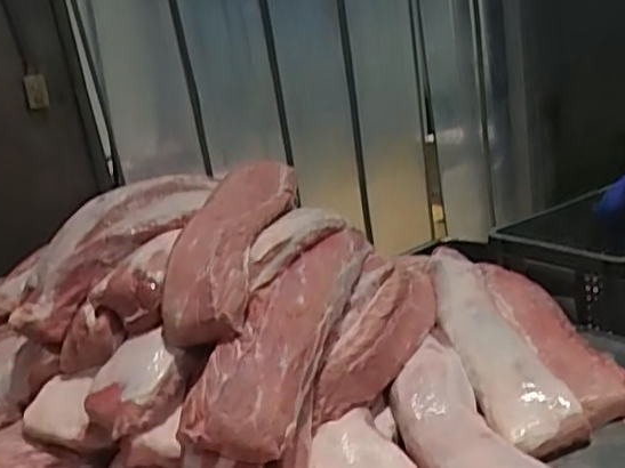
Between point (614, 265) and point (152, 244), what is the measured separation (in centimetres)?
81.9

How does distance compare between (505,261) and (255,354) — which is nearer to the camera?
(255,354)

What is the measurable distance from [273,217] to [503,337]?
0.42 metres

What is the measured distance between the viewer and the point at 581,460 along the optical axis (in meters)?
0.92

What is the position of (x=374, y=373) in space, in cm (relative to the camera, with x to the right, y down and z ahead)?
(9.1, 20.7, 99.8)

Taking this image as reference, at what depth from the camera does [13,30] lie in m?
2.08

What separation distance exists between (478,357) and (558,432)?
0.588ft

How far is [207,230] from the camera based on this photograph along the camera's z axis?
101.3 centimetres

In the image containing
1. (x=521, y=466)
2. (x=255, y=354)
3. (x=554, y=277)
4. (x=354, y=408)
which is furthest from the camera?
(x=554, y=277)

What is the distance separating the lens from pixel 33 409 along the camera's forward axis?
3.185ft

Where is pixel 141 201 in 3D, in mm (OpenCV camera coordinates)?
(-282, -54, 1136)

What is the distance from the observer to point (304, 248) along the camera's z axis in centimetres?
106.3

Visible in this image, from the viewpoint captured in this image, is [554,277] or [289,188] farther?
[554,277]

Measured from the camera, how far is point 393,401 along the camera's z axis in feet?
3.38

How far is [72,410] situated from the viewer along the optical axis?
95.7cm

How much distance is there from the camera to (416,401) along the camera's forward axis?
996 mm

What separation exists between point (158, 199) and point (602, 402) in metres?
0.77

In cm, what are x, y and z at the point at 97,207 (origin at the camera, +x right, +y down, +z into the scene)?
(-36.2, -4.5, 116.7)

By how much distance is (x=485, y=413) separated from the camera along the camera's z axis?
99.8cm

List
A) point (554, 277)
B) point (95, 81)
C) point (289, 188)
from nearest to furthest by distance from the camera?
point (289, 188) < point (554, 277) < point (95, 81)

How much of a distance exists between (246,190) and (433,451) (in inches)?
19.11

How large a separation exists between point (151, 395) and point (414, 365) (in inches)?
15.50
